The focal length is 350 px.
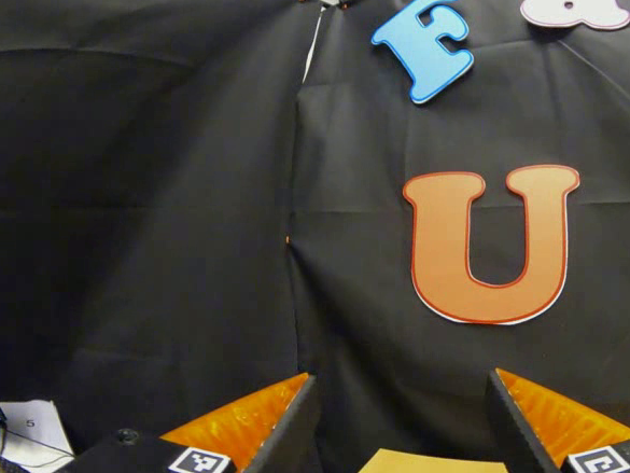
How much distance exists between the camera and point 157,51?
23.03 inches

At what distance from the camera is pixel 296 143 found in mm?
767

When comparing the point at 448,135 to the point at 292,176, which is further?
the point at 292,176

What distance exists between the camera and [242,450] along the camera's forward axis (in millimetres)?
86

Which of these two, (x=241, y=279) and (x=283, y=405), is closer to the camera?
(x=283, y=405)

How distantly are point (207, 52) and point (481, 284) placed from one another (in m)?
0.80

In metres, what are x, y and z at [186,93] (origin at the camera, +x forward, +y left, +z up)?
(0.662, 0.306, 0.346)

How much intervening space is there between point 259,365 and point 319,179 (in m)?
0.47

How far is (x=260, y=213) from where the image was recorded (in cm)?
73.8

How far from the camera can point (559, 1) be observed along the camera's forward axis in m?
0.37

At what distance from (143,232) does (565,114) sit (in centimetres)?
81.3

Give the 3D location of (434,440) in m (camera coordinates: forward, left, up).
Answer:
(0.529, -0.201, -0.457)

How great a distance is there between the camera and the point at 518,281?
1.465 ft

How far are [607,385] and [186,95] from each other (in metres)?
1.01

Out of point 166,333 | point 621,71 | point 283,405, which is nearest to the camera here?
point 283,405

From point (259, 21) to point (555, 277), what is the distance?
3.021 ft

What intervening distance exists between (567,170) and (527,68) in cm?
23.2

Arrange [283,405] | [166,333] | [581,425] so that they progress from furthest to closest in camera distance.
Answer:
[166,333]
[283,405]
[581,425]

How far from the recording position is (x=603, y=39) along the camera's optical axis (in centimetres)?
32.2

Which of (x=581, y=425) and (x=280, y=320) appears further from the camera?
(x=280, y=320)

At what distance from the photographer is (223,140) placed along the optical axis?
71.1cm

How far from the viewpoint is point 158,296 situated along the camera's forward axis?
2.134 ft

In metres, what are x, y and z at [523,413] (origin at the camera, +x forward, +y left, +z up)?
(0.087, -0.067, -0.072)
